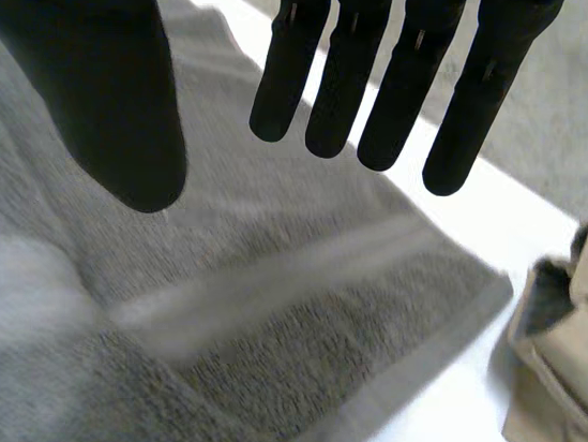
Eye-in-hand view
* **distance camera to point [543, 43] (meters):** 0.497
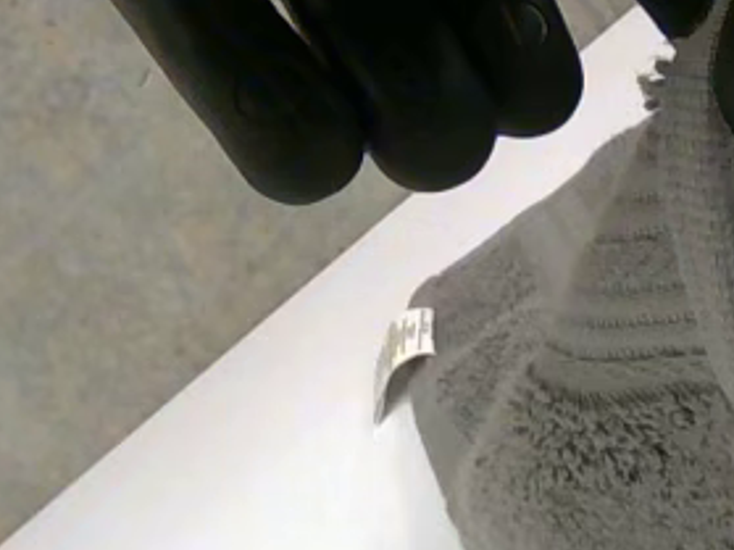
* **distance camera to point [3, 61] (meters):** 0.577
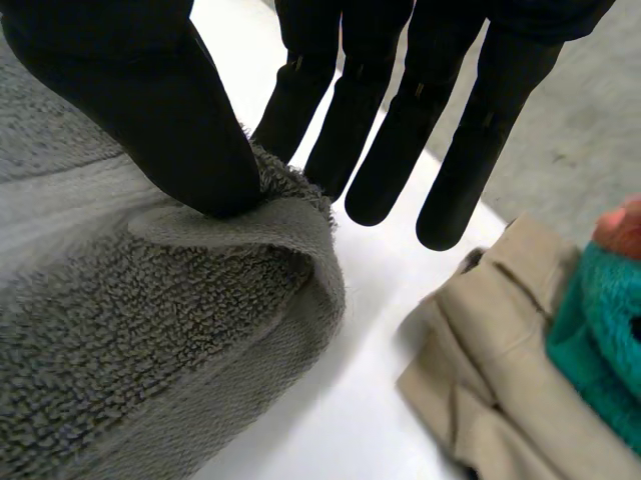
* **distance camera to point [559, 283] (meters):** 0.222
